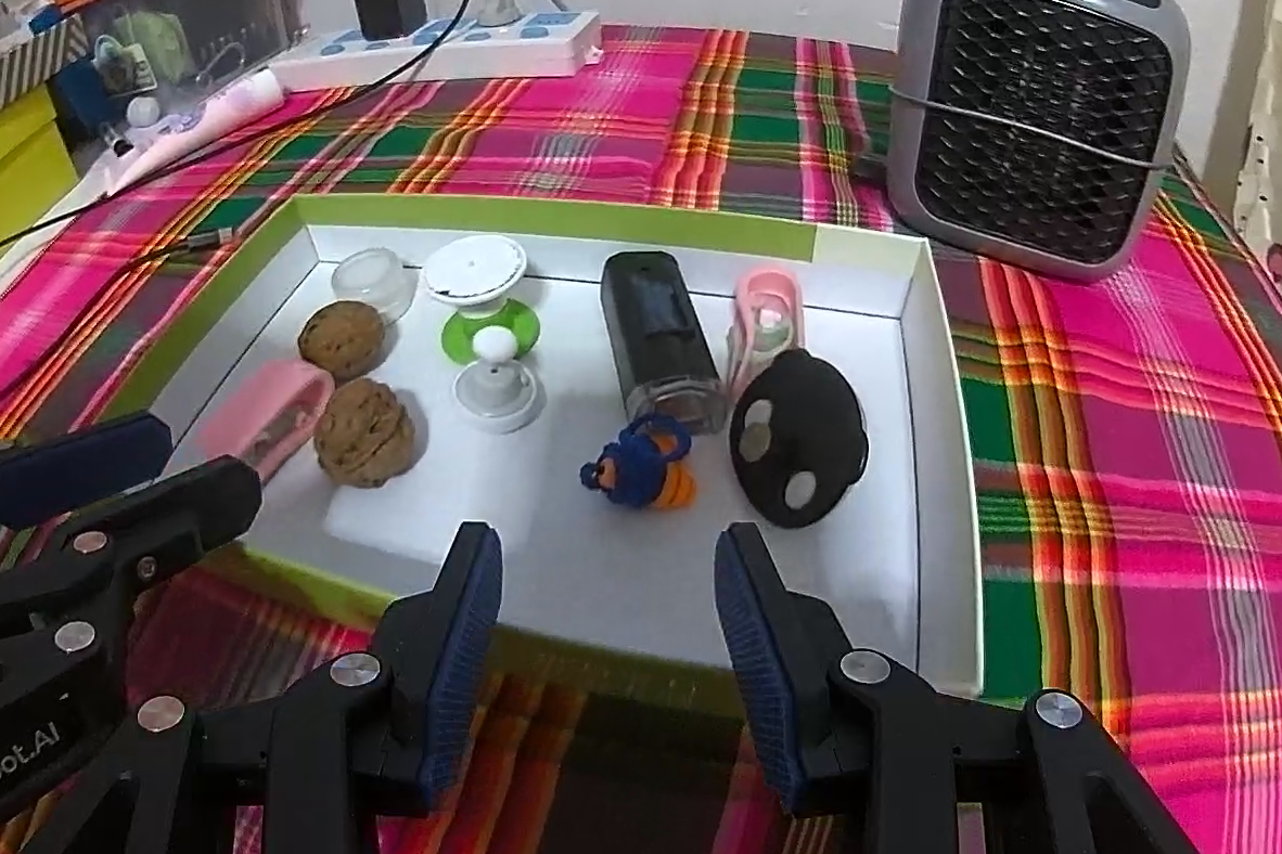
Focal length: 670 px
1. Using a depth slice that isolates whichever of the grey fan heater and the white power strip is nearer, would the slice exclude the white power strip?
Yes.
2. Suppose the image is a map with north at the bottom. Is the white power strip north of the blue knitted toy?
No.
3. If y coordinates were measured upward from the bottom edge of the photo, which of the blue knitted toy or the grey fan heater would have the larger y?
The grey fan heater.
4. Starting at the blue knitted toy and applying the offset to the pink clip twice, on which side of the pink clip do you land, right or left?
Left.
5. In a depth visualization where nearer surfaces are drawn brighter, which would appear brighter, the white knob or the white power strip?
The white knob.
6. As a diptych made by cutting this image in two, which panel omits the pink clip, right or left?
Right.
